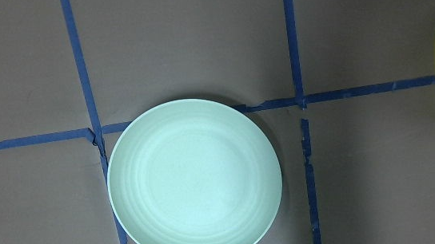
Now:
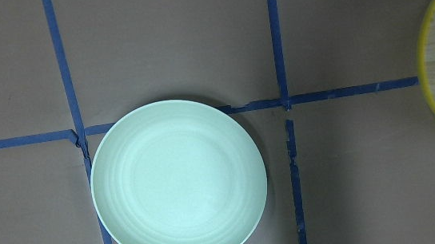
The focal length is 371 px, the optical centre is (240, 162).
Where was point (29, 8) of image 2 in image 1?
[48, 8]
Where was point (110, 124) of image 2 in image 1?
[127, 123]
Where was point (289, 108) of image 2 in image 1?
[305, 107]
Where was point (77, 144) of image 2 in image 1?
[94, 143]
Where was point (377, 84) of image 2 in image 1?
[393, 83]
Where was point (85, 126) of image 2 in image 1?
[102, 125]
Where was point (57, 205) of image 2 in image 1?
[73, 202]
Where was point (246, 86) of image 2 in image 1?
[261, 85]
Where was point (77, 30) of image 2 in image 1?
[94, 30]
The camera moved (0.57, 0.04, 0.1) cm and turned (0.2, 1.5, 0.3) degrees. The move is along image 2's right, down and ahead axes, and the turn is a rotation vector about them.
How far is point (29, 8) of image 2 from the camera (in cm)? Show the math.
In image 1: (48, 8)
Lens distortion: small
Corrected for the turn = (48, 8) rotated by (-0.2, -1.5, -0.3) degrees = (35, 8)
Shift in x = 35 − 29 = 6 px, too small to triangulate
Depth ≈ 40.4 cm
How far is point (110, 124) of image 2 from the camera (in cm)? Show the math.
In image 1: (127, 123)
Lens distortion: small
Corrected for the turn = (127, 123) rotated by (-0.2, -1.5, -0.3) degrees = (116, 125)
Shift in x = 116 − 110 = 6 px, too small to triangulate
Depth ≈ 43.3 cm
